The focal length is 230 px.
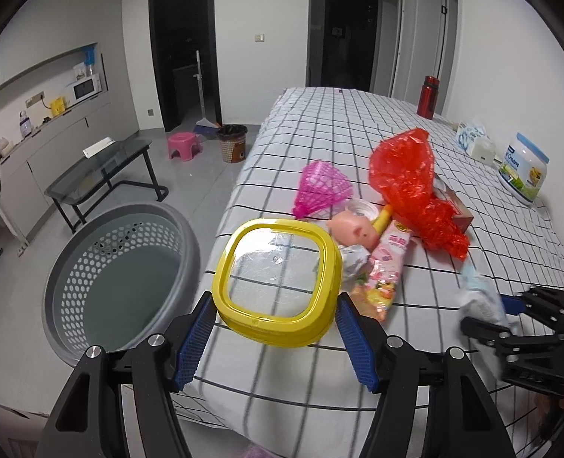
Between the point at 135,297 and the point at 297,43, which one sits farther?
the point at 297,43

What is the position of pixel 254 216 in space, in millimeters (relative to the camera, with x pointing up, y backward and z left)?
(14, -256, 30)

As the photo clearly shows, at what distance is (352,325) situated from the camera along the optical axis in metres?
0.09

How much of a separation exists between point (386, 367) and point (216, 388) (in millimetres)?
125

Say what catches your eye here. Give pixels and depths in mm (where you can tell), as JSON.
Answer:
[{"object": "pink pig toy", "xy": [354, 231], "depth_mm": 202}, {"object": "pink snack wrapper", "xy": [387, 272], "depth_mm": 184}, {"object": "white jar", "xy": [523, 169]}, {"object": "checked table", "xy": [350, 137], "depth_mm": 436}, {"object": "red bottle", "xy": [427, 96], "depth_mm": 662}, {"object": "grey perforated basket", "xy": [123, 275], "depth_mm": 351}]

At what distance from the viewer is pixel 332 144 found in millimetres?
405

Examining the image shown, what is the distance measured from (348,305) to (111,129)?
9.926 ft

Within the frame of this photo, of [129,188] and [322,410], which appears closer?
[322,410]

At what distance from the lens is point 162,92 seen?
2124 mm

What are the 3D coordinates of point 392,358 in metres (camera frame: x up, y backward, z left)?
(-0.046, -0.066, -0.040)

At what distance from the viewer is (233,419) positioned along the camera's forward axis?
118 millimetres

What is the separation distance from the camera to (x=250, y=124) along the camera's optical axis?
2.35 meters

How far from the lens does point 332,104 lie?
2.130 ft

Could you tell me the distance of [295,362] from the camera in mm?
147

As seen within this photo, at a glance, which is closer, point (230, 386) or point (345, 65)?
point (230, 386)

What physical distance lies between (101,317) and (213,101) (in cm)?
272.1

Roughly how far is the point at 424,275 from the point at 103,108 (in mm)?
3007

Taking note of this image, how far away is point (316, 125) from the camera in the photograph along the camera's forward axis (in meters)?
0.48
